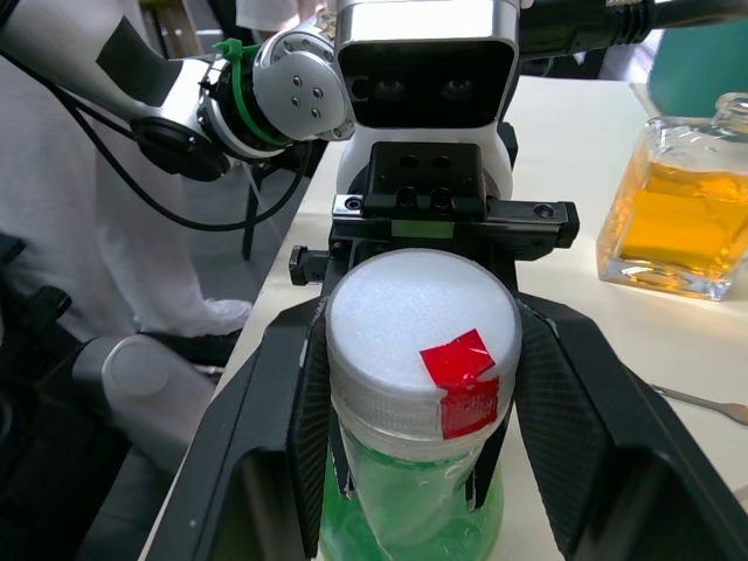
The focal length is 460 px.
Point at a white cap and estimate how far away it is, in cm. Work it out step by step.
Position in the image: (406, 303)
Endpoints: (423, 249), (423, 459)
Size in pixels = 459 − 249 = 210 px
Real size ≈ 4.2 cm
Distance from the camera = focal length × real size / size in pixels = 460 × 4.2 / 210 = 9.2 cm
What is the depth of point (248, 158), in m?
0.292
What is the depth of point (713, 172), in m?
0.288
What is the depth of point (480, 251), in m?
0.132
